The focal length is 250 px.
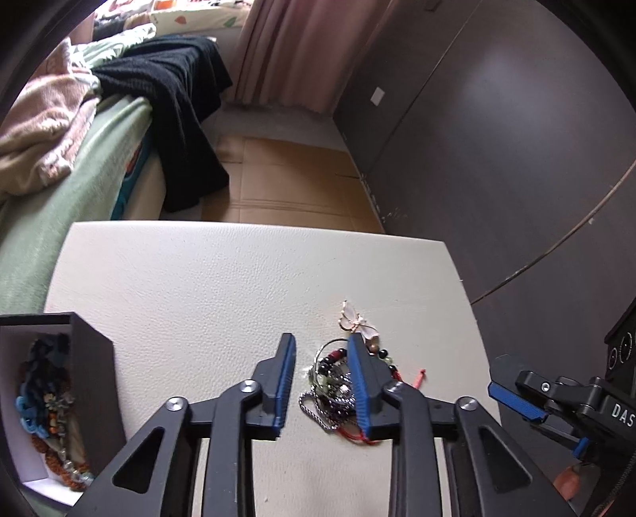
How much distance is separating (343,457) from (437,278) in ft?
0.676

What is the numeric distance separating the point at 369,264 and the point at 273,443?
17.5 cm

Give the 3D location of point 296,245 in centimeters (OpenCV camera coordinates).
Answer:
(-2.0, -2.7, 21.4)

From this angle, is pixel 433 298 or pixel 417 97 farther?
pixel 417 97

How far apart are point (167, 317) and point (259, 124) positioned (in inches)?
49.48

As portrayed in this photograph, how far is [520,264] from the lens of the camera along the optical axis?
1.421 ft

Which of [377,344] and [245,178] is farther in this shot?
[245,178]

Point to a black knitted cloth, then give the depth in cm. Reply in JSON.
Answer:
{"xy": [175, 92], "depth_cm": 35.5}

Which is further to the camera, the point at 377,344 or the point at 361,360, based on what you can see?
the point at 377,344

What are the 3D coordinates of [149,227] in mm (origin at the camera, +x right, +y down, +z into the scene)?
(-147, -42, 171)

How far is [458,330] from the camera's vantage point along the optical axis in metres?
0.228

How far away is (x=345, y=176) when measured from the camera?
41.55 inches

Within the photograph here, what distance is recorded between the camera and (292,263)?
0.666 ft

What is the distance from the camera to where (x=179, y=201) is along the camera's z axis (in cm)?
62.7

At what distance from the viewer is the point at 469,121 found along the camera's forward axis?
0.517 metres

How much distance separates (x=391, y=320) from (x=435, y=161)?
696mm

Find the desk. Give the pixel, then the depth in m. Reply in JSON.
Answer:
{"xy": [207, 286], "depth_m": 0.168}

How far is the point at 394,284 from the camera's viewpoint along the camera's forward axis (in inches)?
9.04

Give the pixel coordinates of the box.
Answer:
[94, 382]

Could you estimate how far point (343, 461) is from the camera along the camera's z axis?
0.136 m
